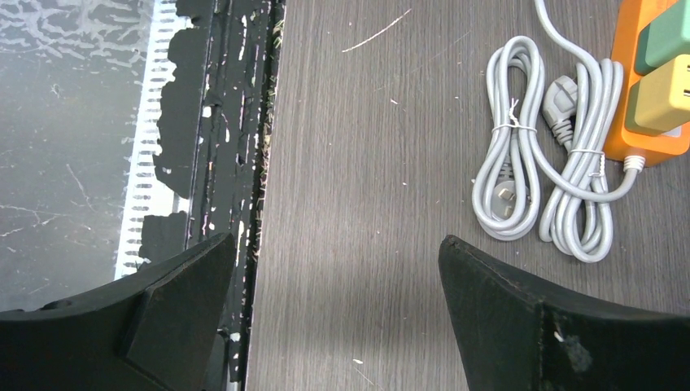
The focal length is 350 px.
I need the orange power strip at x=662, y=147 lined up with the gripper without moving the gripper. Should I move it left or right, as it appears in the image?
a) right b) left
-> b
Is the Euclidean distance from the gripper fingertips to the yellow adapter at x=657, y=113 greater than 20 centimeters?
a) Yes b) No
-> a
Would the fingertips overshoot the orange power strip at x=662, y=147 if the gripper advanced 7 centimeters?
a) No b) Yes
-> a
